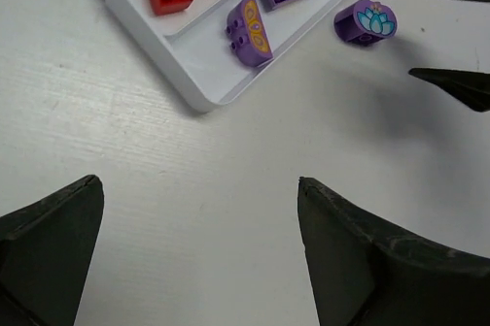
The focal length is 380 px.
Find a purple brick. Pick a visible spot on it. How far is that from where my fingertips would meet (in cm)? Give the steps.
Where the fingertips would meet: pixel (198, 185), depth ≈ 14.9 cm
Purple brick: pixel (246, 34), depth ≈ 35.1 cm
Ahead = object depth - fingertip depth = 35.1 - 14.9 = 20.2 cm
Right of the fingertips ≈ 3.7 cm
Down from the fingertips ≈ -11.6 cm
Distance = sqrt(ahead^2 + right^2 + down^2) = sqrt(20.2^2 + 3.7^2 + (-11.6)^2) = 23.6 cm
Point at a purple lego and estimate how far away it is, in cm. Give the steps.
Position in the image: (366, 22)
Opposite edges: (338, 33), (392, 11)
Size in the image = sqrt((392 - 338)^2 + (33 - 11)^2) = 58 px
Actual size ≈ 6.4 cm
Depth = focal length * actual size / size in the image = 380 * 6.4 / 58 = 41.9 cm
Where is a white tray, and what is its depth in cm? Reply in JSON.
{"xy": [186, 42], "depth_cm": 35.8}
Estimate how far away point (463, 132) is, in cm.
50.2
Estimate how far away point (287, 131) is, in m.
0.40
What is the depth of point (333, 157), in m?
0.41
